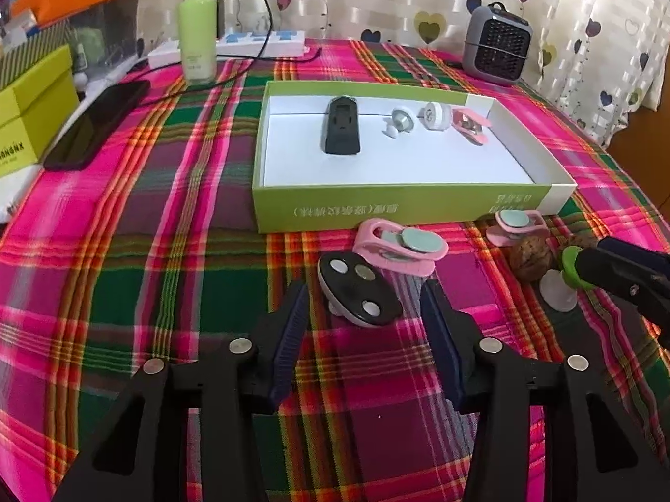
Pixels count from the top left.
### Treating the image as a 2D array with row 0 at the bottom, is the pink clip in a lower-numbered row than the black gadget?
Yes.

### If a lamp at the camera lit two equally pale objects, which would get more light, the pink clip or the black gadget?
The pink clip.

### First claim: the pink clip is not nearer the camera than the black gadget. Second claim: the black gadget is not nearer the camera than the pink clip. Which is mistaken, the first claim or the second claim?
The first claim.

### If we cropped this photo down to only its left half, would the part of the white round case near 436,116 still be in it?
No.

